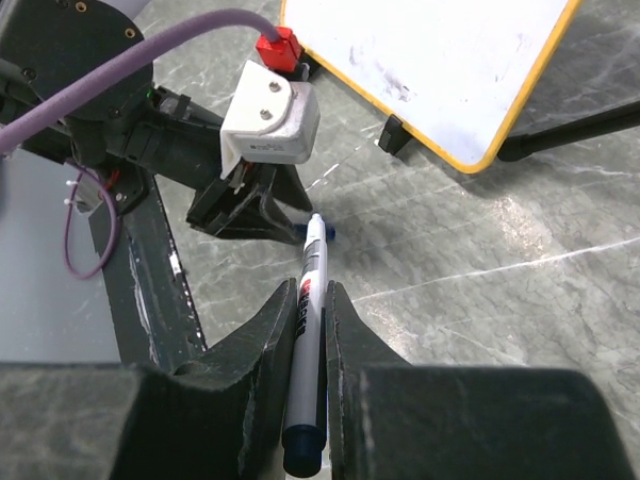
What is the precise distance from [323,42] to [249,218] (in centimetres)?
20.4

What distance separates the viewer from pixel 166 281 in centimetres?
48.1

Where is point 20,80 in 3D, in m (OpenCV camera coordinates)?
(-0.146, -0.078, 0.205)

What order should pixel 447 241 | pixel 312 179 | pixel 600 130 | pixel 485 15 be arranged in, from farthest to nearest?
pixel 312 179 → pixel 447 241 → pixel 485 15 → pixel 600 130

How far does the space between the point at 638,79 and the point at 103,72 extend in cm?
33.7

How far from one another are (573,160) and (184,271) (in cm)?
38.9

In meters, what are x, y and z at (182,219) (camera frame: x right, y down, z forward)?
(-0.162, -0.024, 0.497)

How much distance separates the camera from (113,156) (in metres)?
0.561

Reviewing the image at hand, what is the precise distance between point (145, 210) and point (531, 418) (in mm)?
562

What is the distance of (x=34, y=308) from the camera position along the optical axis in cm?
60.6

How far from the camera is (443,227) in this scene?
13.10 inches

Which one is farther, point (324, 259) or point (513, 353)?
point (513, 353)

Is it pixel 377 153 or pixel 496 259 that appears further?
pixel 377 153

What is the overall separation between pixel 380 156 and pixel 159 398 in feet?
1.179

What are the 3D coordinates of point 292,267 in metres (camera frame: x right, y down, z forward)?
(-0.026, 0.026, 0.398)

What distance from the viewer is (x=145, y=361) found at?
0.461 meters

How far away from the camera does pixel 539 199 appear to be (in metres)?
0.301

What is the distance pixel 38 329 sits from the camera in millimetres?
586

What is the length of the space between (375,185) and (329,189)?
0.047 meters

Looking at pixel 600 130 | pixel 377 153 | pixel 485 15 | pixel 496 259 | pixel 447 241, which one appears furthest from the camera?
pixel 377 153

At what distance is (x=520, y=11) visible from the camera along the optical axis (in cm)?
24.9

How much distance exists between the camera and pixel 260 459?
2.92 inches

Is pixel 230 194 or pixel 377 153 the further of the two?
pixel 377 153
